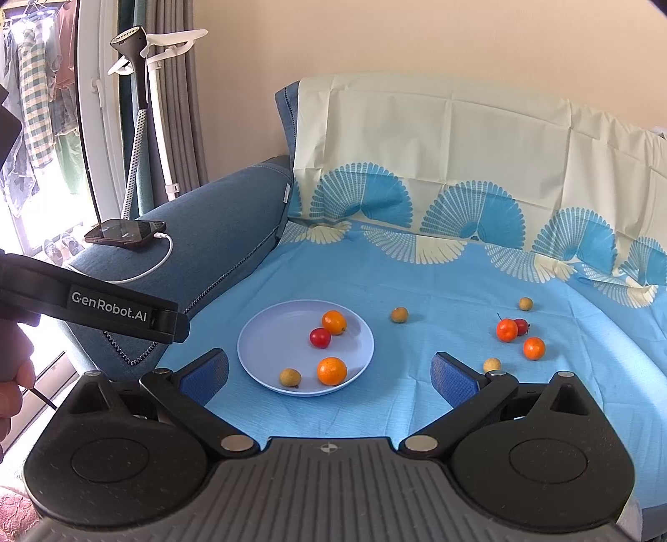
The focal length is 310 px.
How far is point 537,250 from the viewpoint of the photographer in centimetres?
65.1

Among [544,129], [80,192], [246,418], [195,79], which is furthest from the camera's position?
[80,192]

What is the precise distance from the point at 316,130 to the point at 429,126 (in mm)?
277

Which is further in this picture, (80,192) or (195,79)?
(80,192)

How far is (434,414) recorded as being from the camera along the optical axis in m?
0.346

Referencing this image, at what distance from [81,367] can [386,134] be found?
76.0cm

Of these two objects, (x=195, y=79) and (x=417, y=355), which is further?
(x=195, y=79)

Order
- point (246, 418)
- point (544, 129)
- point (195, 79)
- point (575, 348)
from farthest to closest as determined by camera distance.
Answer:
point (195, 79) > point (544, 129) > point (575, 348) > point (246, 418)

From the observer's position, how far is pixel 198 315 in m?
0.469

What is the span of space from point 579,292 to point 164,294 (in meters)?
0.808

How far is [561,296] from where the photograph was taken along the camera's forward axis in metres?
0.519

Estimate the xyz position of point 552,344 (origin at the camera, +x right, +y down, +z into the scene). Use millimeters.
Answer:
(375, 109, 425)

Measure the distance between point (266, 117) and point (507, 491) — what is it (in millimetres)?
1078

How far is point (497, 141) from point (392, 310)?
47.7cm

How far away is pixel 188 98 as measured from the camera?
90.0 centimetres

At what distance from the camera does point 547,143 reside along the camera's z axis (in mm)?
557

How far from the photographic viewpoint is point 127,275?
367 mm

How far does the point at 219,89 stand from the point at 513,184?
3.214 feet

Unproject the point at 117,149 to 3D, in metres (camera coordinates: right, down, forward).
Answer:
(-0.769, -0.472, 0.859)

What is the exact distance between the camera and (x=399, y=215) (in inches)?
28.89

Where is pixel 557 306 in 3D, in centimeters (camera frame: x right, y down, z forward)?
(45.2, 5.3, 50.0)

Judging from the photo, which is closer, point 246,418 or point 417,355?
point 246,418

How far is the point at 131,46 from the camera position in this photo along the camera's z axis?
20.22 inches
